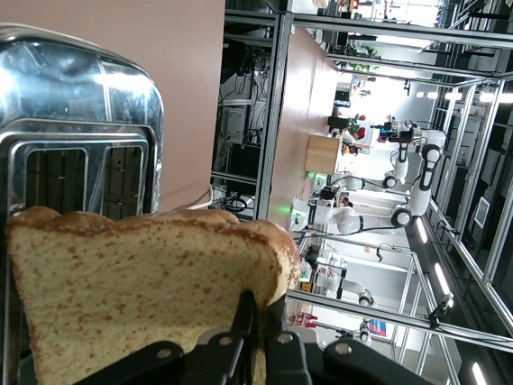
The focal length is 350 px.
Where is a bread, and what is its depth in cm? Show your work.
Pixel: (108, 288)
Edge pixels: (24, 305), (295, 245)
Apparent span = √((295 - 24)² + (305 - 245)²) = 278 px
Actual span ≈ 12.8 cm
Depth = focal length × actual span / apparent span = 350 × 12.8 / 278 = 16.1 cm
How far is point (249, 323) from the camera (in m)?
0.131
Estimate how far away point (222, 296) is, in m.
0.150
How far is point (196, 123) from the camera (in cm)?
68.5
